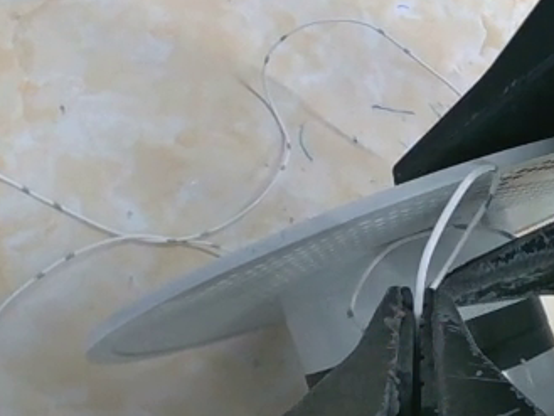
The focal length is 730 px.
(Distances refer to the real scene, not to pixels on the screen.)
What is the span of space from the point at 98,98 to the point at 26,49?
3.6cm

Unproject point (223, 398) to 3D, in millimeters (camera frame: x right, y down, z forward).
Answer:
(-21, 80, 316)

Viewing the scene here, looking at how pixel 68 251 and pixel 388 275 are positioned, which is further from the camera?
pixel 68 251

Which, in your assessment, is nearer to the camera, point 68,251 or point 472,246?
point 472,246

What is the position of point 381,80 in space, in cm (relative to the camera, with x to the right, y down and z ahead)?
(5.7, -6.9, 38.7)

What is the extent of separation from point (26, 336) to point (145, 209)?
69mm

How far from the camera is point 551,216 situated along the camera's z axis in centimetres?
18.5

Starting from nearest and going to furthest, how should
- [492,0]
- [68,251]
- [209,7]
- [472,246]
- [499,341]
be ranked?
[472,246] → [499,341] → [68,251] → [209,7] → [492,0]

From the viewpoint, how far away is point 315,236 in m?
0.161

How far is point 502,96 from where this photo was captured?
0.491ft

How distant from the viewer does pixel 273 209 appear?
349mm

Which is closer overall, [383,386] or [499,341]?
[383,386]

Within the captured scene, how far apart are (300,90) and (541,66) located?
23.7cm

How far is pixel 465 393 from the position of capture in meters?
0.090

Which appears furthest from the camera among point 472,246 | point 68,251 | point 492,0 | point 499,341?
point 492,0

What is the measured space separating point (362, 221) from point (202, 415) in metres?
0.182

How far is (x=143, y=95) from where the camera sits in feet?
1.151

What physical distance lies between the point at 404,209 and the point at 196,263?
187 millimetres

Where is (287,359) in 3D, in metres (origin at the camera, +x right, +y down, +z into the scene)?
(0.006, 0.067, 0.328)

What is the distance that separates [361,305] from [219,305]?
1.46 inches

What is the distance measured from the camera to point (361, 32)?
393 millimetres

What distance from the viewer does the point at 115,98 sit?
347mm

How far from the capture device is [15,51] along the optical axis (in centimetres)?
34.2
